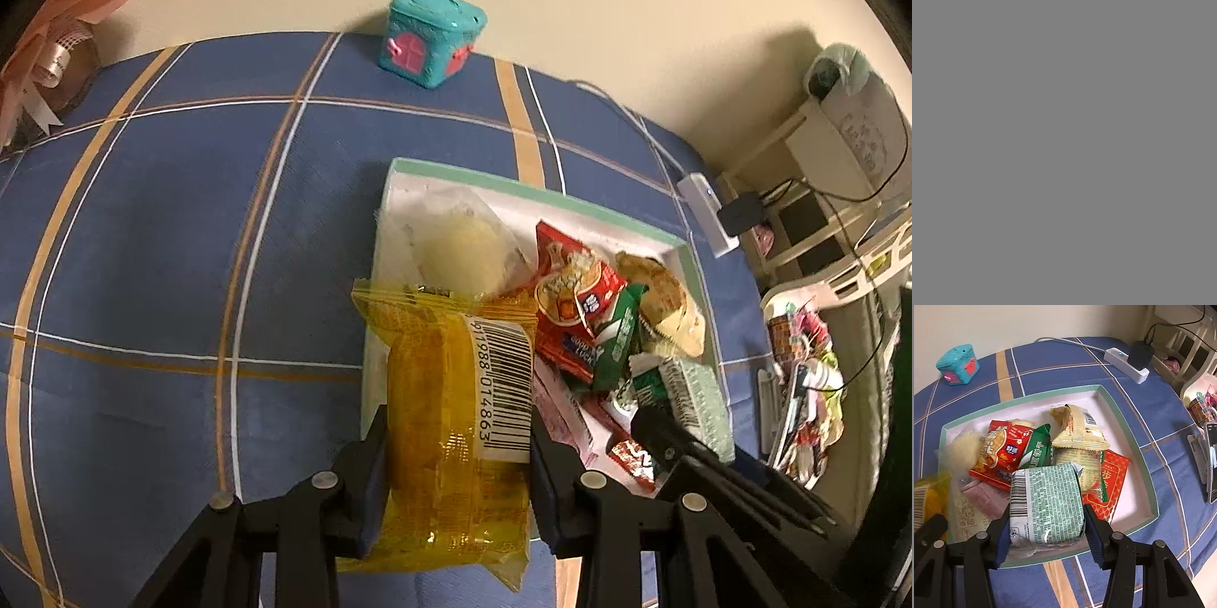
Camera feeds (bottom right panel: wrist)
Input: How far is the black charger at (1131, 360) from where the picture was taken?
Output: roughly 24 centimeters
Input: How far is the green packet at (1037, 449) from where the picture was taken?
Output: roughly 18 centimeters
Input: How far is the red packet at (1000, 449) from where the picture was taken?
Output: roughly 17 centimeters
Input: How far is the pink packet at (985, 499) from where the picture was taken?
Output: roughly 16 centimeters
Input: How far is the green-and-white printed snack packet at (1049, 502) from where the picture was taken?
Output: roughly 10 centimeters
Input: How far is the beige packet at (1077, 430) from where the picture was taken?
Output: roughly 16 centimeters
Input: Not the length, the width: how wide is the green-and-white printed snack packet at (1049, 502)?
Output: roughly 5 centimeters
